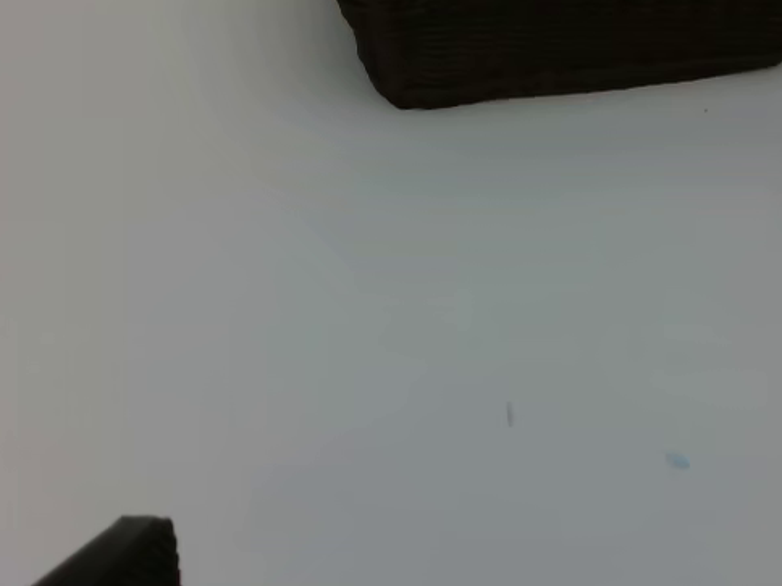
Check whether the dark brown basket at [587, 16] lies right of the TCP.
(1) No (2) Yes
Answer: 2
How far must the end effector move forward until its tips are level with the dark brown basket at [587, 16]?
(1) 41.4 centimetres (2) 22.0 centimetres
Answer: 1
